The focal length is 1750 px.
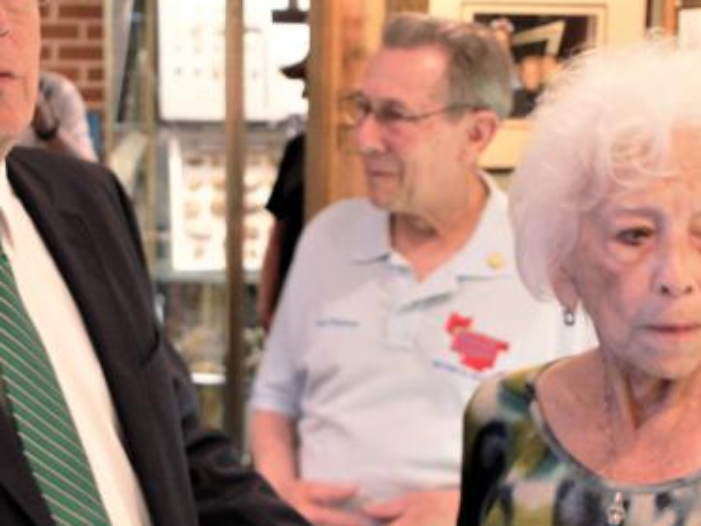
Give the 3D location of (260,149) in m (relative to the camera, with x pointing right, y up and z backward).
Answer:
(-0.29, 0.36, -5.63)

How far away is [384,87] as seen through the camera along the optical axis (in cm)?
316

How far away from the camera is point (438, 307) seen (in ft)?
9.92

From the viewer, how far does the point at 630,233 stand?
1.69 meters

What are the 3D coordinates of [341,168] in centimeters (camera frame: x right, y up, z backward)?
(-2, 22, -403)

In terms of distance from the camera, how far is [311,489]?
2.94 m

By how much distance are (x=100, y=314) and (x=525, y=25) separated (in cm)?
285

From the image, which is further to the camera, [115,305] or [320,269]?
[320,269]

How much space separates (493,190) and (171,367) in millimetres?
1225

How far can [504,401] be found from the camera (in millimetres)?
1805

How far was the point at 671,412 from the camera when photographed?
1705 mm

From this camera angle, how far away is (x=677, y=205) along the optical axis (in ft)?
5.52

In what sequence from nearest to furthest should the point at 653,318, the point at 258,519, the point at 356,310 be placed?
the point at 653,318 → the point at 258,519 → the point at 356,310

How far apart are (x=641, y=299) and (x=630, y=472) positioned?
167 millimetres

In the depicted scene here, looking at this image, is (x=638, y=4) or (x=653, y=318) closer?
(x=653, y=318)

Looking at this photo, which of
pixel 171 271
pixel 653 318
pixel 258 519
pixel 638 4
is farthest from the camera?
pixel 171 271

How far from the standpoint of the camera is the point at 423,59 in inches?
124

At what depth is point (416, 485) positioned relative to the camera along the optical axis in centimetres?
297

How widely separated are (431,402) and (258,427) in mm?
369

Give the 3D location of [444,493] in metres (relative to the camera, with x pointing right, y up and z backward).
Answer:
(0.15, -0.38, -2.88)

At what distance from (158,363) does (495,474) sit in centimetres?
45

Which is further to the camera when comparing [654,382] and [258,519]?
[258,519]

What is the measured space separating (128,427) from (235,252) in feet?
12.3
